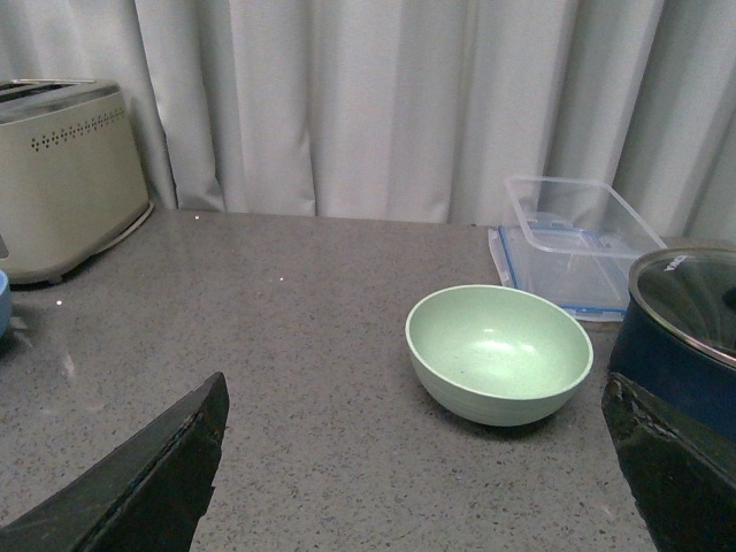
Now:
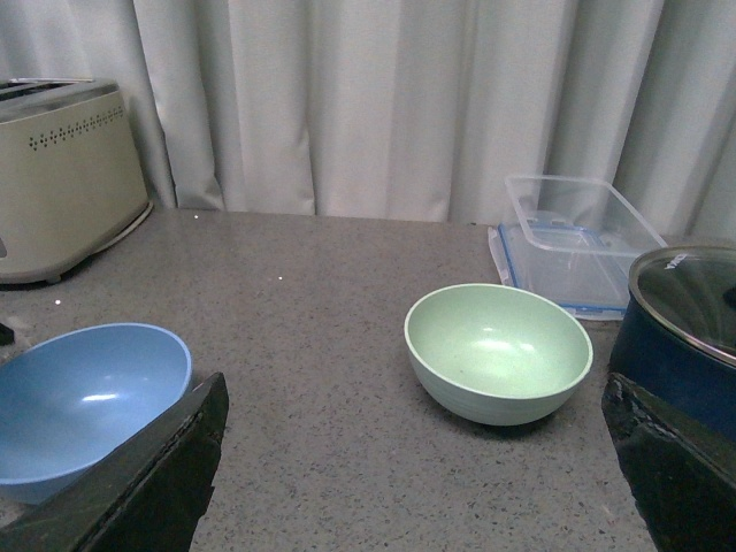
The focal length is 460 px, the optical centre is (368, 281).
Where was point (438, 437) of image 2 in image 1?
[439, 438]
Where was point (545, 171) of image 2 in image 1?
[545, 173]
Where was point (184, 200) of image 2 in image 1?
[185, 201]
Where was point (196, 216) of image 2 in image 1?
[196, 217]
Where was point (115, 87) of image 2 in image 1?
[116, 89]
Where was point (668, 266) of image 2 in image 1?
[668, 267]
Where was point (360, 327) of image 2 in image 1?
[361, 328]
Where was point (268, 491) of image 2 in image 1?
[270, 491]
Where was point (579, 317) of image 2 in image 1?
[578, 319]
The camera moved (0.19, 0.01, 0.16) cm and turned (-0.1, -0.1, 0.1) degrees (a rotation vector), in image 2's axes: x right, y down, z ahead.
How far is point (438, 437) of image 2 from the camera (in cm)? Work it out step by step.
Match in image 1: (439, 438)
Lens distortion: small
With the camera's turn undone = (439, 438) rotated by (0.1, 0.1, -0.1) degrees = (440, 437)
Parallax in x = 440 - 438 = 2 px, too small to triangulate
Depth: about 32.9 cm
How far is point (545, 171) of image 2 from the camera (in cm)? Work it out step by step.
Match in image 1: (545, 173)
Lens distortion: small
With the camera's turn undone = (545, 173) rotated by (0.1, 0.1, -0.1) degrees = (546, 172)
Parallax in x = 546 - 545 = 1 px, too small to triangulate
Depth: about 63.9 cm
